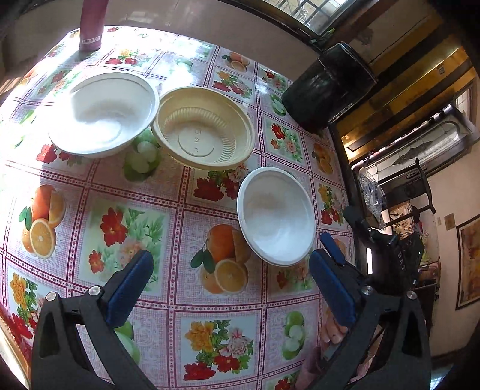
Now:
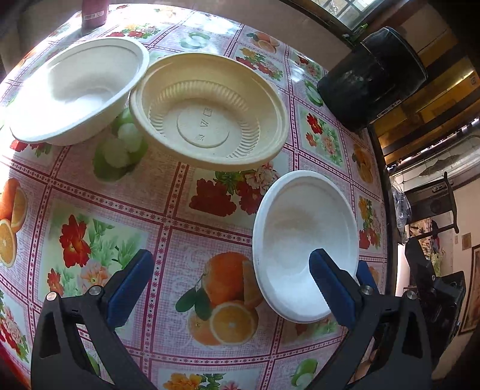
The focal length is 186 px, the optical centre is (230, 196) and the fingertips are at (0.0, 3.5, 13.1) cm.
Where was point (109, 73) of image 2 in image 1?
[122, 102]
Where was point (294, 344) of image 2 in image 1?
[279, 296]
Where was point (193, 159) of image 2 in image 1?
[193, 163]
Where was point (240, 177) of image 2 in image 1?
[224, 175]
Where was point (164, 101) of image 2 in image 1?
[168, 124]
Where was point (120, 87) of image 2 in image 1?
[138, 116]
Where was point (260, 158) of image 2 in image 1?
[237, 161]
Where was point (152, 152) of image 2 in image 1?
[165, 161]
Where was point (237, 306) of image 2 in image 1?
[231, 262]
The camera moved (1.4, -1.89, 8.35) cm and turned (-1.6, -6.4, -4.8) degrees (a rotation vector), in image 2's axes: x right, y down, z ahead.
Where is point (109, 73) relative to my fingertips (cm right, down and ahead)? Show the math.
Match in image 1: (122, 102)
Lens distortion: too large to triangulate
Depth by eye ~ 14.1 cm
Right of the camera ~ -13.9 cm
Down from the camera ~ -14.0 cm
From the fingertips = (right, down, depth) - fingertips = (-13.9, -14.0, 14.1) - (0.0, 3.5, 13.1) = (-13.9, -17.5, 1.0) cm
Would the fingertips close on that exact spot? no
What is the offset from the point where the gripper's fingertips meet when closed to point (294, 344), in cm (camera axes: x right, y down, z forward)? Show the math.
Match in image 1: (279, 296)
Lens distortion: too large to triangulate
Depth by eye ~ 14.5 cm
Right of the camera ~ 6.9 cm
Down from the camera ~ 16.2 cm
From the fingertips = (right, down, depth) - fingertips = (6.9, 16.2, 14.5) - (0.0, 3.5, 13.1) = (6.9, 12.7, 1.4) cm
Would the fingertips close on that exact spot? no
